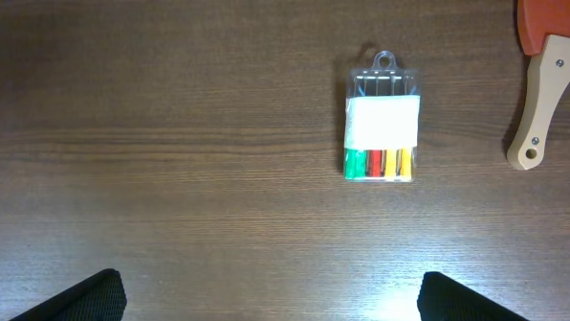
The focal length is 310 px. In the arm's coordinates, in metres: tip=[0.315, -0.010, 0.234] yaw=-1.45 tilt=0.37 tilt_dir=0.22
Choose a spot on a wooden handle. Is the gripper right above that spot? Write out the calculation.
Wooden handle: pixel (553, 66)
Where the gripper would land: (278, 189)
Gap right in the image ≈ 0.265 m
Gap up in the image ≈ 0.125 m
Image right, in the arm's axes = (cos(yaw), sin(yaw)) = (cos(-1.45), sin(-1.45)) = (0.121, -0.993)
Image up, in the arm's axes = (-sin(yaw), cos(yaw)) = (0.993, 0.121)
Move = gap right * image right + gap up * image up = 0.265 * (0.121, -0.993) + 0.125 * (0.993, 0.121) = (0.156, -0.248) m
Goal = tip + move = (0.315, -0.010) + (0.156, -0.248) = (0.471, -0.258) m
Distance to move = sqrt(0.156^2 + (-0.248)^2) = 0.293 m
Lined up (within 0.02 m)? 0.293 >= 0.02, so no
